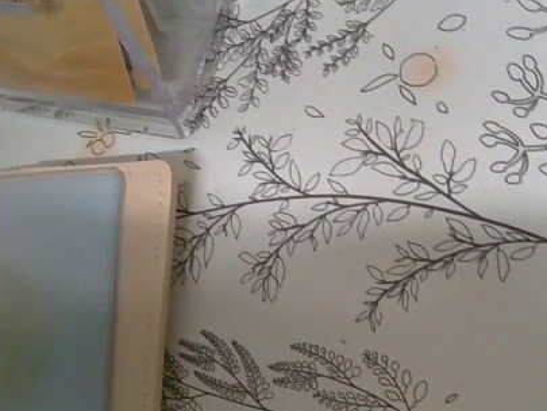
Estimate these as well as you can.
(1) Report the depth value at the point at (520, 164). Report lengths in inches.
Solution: Its depth is about 4.7in.
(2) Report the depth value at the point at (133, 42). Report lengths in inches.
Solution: Its depth is about 5.1in.
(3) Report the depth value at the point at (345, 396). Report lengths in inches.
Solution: Its depth is about 4.8in.
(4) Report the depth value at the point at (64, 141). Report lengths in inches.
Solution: Its depth is about 6.7in.
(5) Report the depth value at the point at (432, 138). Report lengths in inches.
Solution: Its depth is about 5.1in.
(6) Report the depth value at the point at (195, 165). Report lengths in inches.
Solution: Its depth is about 5.9in.
